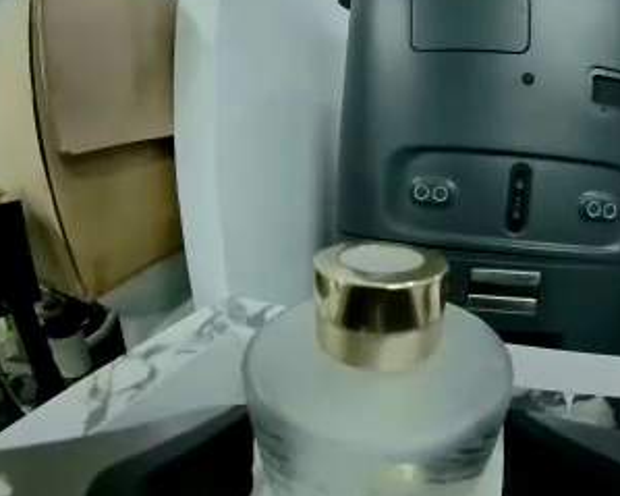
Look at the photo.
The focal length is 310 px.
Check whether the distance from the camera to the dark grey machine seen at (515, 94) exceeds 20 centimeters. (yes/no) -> Yes.
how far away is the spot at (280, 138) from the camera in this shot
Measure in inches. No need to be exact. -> Around 23 inches.
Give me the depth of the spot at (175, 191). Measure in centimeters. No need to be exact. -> Around 54 centimeters.
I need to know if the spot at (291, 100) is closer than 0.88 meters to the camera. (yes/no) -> Yes.
